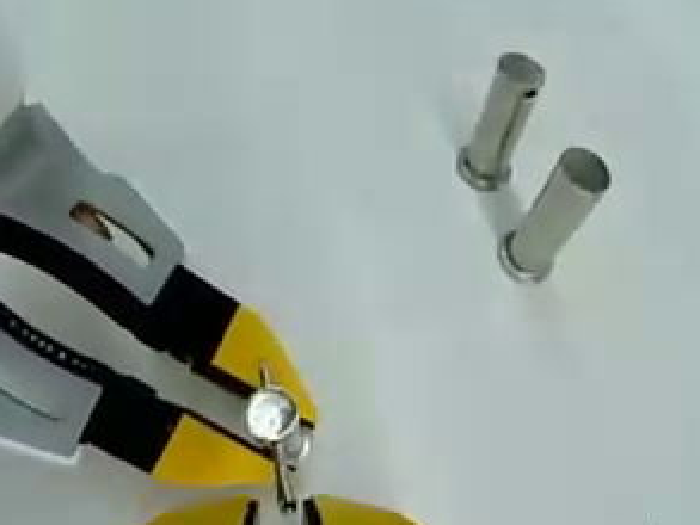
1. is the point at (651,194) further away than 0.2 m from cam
Yes.
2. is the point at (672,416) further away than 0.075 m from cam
Yes.
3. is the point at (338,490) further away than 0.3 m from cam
No.
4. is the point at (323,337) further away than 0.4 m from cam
No.
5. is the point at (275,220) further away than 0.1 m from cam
Yes.
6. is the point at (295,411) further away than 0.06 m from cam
Yes.
